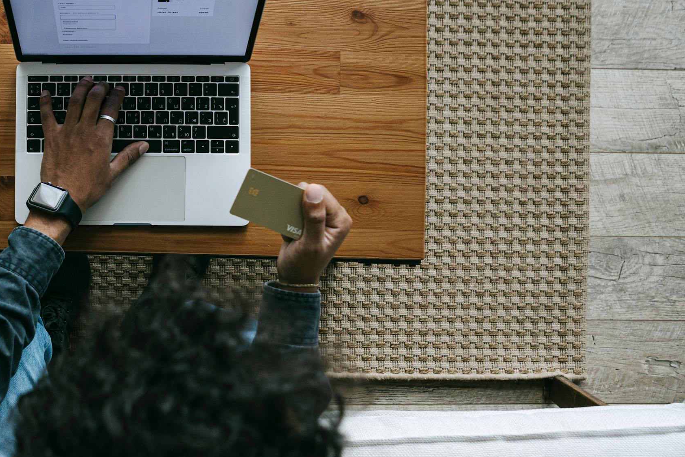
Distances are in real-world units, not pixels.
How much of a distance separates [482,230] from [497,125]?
25cm

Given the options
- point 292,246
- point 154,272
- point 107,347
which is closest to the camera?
point 107,347

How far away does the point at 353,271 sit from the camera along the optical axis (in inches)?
44.9

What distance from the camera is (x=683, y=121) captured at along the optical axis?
1251 mm

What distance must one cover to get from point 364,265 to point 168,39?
2.13ft

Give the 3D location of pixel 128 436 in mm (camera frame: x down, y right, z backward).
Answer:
(162, -167, -382)

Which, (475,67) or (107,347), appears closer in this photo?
(107,347)

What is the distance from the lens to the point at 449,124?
116 centimetres

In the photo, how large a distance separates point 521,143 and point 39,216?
39.4 inches

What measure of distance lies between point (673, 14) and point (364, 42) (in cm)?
97

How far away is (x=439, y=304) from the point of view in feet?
3.81

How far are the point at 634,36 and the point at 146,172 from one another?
1207mm

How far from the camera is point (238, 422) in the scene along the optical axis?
15.5 inches

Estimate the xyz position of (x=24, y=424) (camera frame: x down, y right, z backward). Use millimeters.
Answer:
(171, -277, -425)

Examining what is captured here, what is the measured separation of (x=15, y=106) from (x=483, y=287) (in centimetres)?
98

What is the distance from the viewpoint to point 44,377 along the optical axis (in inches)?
18.6

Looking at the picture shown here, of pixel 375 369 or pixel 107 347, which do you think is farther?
pixel 375 369

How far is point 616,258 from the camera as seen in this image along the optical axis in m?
1.23

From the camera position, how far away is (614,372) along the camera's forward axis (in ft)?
4.02

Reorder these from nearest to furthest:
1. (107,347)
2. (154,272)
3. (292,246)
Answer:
(107,347) < (292,246) < (154,272)

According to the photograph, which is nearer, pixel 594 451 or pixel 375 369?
pixel 594 451

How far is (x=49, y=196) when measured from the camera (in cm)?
64

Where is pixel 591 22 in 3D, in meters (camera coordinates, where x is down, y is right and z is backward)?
(-0.51, 0.61, -1.22)
